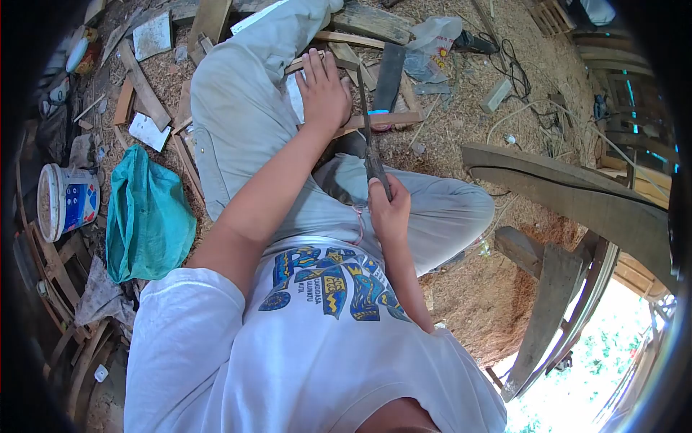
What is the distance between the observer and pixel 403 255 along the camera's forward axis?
0.362 meters

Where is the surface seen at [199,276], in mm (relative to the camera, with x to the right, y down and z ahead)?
(-137, 48, 165)

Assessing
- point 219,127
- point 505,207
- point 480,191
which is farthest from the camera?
point 505,207

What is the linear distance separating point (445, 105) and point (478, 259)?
2.390 ft

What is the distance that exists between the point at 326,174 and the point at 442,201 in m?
0.318

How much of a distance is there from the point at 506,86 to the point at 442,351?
2.891 feet

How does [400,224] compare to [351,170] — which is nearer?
[400,224]

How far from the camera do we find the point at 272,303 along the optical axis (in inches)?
7.39

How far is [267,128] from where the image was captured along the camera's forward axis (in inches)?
12.72

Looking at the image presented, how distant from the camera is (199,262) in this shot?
184mm

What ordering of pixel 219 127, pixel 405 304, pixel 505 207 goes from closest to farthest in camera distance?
pixel 219 127, pixel 405 304, pixel 505 207

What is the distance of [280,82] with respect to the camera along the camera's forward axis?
37.7cm

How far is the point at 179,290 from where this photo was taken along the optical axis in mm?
145

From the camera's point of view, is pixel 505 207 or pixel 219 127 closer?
pixel 219 127

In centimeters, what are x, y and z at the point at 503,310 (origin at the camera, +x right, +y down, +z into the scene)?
(102.0, 57.8, 111.5)

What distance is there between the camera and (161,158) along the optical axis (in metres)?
0.544

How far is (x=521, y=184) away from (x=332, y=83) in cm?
54.0

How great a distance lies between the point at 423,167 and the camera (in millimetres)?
735

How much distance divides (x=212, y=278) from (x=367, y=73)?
2.264ft

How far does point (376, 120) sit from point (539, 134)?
0.967m

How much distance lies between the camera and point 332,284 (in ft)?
0.762

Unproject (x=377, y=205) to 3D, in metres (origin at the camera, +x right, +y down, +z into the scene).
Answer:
(0.043, -0.028, 0.337)
